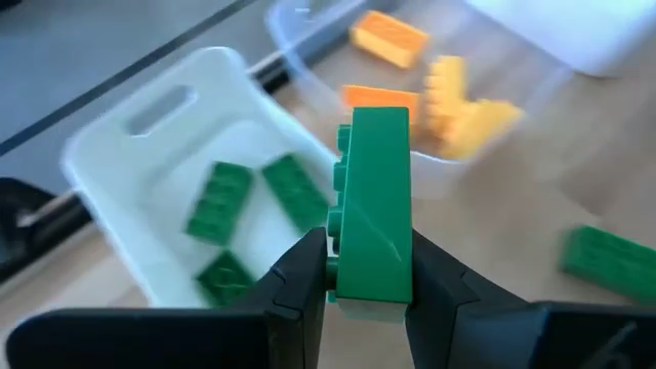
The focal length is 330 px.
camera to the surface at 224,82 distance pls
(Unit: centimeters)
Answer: 27.5 cm
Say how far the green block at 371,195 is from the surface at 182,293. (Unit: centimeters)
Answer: 20.4 cm
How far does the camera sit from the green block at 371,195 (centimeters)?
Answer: 9.8 cm
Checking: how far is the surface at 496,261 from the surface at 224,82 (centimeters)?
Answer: 25.7 cm
